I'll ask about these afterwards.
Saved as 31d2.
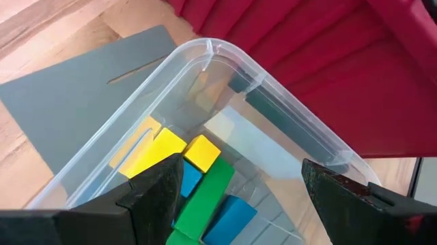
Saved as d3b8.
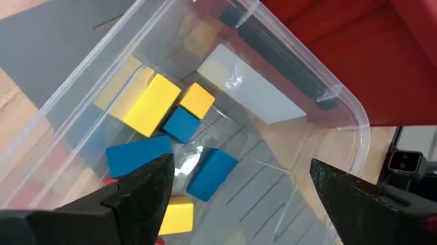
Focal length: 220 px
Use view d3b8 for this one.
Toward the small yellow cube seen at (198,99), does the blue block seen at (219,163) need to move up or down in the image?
up

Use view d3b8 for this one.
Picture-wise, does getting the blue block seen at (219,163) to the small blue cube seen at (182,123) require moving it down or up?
up

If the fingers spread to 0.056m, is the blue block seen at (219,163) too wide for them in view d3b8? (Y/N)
N

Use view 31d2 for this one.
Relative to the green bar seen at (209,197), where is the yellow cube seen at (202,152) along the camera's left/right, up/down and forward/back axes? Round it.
left 0.01m / up 0.05m / back 0.00m

